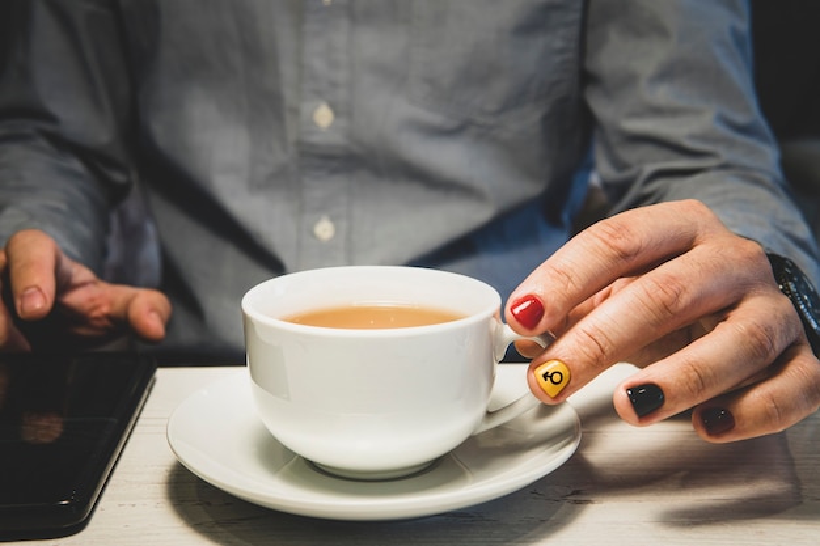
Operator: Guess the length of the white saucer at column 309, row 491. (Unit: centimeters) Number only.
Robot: 14.8
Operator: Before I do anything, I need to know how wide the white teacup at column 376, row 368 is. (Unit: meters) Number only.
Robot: 0.107
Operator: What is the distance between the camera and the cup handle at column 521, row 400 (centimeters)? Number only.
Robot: 46.6
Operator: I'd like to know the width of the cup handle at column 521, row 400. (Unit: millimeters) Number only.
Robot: 25
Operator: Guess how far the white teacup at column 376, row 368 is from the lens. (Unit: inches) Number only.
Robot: 16.2
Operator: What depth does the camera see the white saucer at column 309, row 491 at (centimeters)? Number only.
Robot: 42.8
